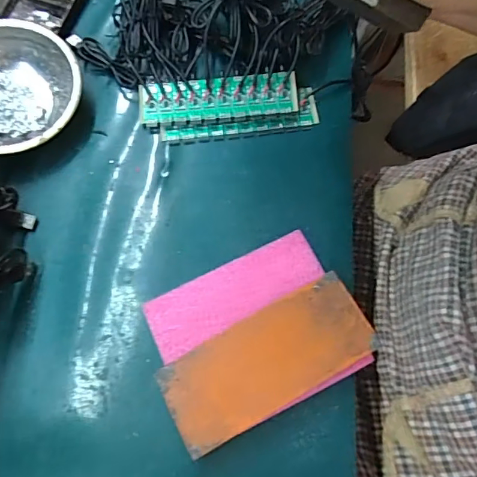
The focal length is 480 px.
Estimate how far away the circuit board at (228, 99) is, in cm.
43.4
